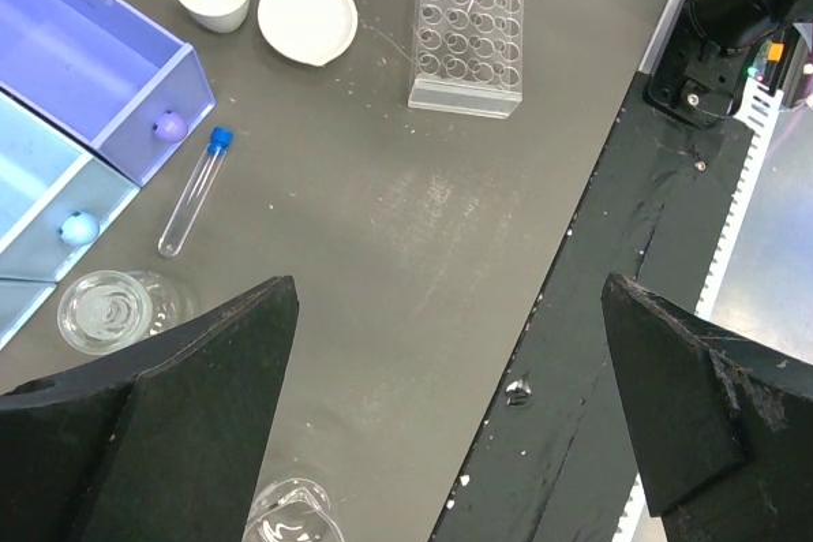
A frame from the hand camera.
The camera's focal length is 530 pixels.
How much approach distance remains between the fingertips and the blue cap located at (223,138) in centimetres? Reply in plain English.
Roughly 18.1 cm ahead of the tips.
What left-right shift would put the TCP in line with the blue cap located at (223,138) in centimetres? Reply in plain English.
About 14.6 cm left, I think.
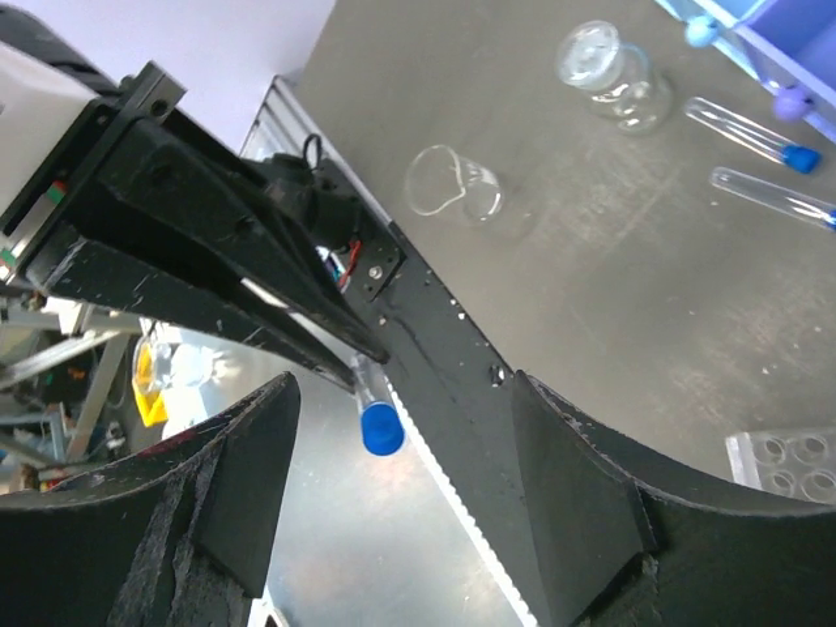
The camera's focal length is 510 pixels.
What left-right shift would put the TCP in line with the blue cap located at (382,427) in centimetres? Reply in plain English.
About 0.7 cm left, I think.
